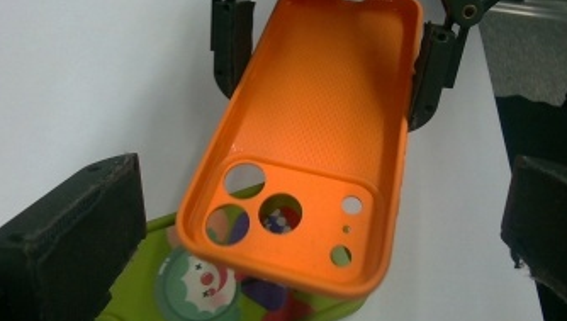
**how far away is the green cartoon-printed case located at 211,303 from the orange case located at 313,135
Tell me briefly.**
About 9.0 cm apart.

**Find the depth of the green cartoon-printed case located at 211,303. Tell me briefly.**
About 17.1 cm.

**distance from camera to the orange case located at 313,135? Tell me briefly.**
Estimated at 16.1 cm.

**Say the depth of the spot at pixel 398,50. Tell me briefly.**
About 17.8 cm from the camera.

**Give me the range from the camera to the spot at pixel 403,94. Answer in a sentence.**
Its depth is about 16.2 cm.

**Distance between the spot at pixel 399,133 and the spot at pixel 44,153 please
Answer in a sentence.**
I get 19.9 cm.

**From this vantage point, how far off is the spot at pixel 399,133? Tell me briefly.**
Looks like 15.0 cm.

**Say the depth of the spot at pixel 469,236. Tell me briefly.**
Depth: 20.1 cm.

